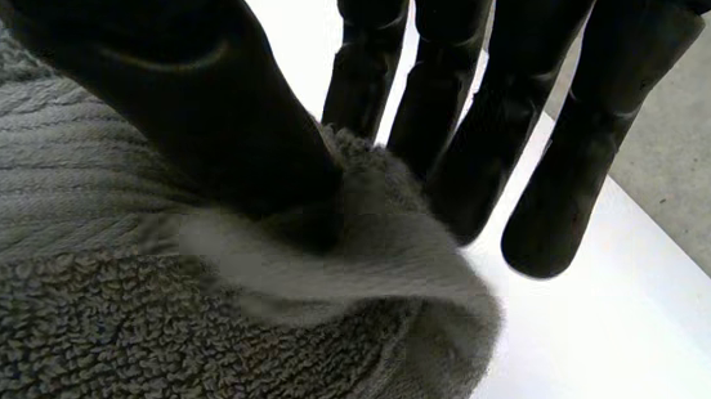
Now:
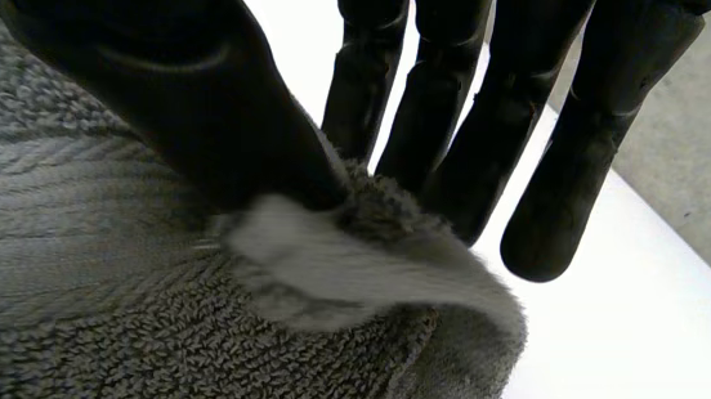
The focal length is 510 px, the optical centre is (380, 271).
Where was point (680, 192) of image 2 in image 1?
[656, 178]
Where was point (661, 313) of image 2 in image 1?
[629, 297]
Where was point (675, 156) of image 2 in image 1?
[650, 142]
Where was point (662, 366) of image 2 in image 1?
[626, 348]
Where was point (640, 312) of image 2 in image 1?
[607, 295]
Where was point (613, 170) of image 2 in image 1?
hidden
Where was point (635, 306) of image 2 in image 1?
[602, 290]
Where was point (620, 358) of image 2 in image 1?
[581, 340]
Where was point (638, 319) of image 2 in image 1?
[604, 303]
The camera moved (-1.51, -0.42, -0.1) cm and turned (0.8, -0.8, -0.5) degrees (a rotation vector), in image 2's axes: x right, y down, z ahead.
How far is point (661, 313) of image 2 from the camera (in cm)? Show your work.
In image 1: (629, 297)
Lens distortion: small
Without the rotation = (629, 297) rotated by (-0.8, 0.8, 0.5) degrees = (638, 307)
Shift in x = 638 - 661 = -23 px
Pixels from centre = 638 - 380 = 258 px
Depth = (focal length * move right - pixels from centre * move ahead) / shift = (510 * (-1.51) - 258 * (-0.1)) / (-23) = (-770.1 - (-25.8)) / (-23) = -744.3 / (-23) = 32.4 cm
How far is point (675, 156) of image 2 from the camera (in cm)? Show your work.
In image 1: (650, 142)
Lens distortion: small
Without the rotation = (650, 142) rotated by (-0.8, 0.8, 0.5) degrees = (659, 151)
Shift in x = 659 - 675 = -16 px
Pixels from centre = 659 - 380 = 279 px
Depth = (focal length * move right - pixels from centre * move ahead) / shift = (510 * (-1.51) - 279 * (-0.1)) / (-16) = (-770.1 - (-27.9)) / (-16) = -742.2 / (-16) = 46.4 cm
